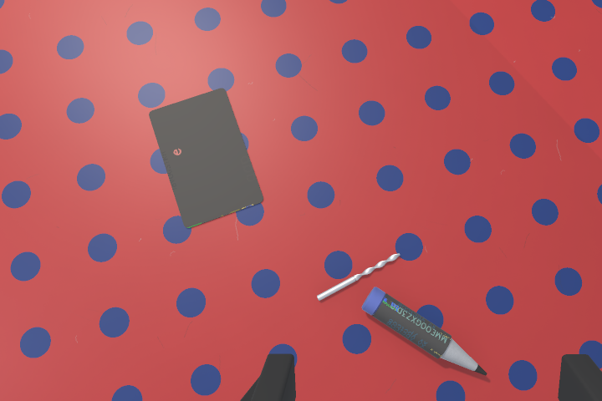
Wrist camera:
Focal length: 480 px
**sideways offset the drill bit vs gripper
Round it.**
Left: 2 cm.

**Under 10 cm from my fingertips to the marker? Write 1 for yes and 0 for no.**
0

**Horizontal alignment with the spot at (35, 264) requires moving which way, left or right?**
Left.

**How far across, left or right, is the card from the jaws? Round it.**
Left: 12 cm.

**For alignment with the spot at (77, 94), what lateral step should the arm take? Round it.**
Left: 21 cm.

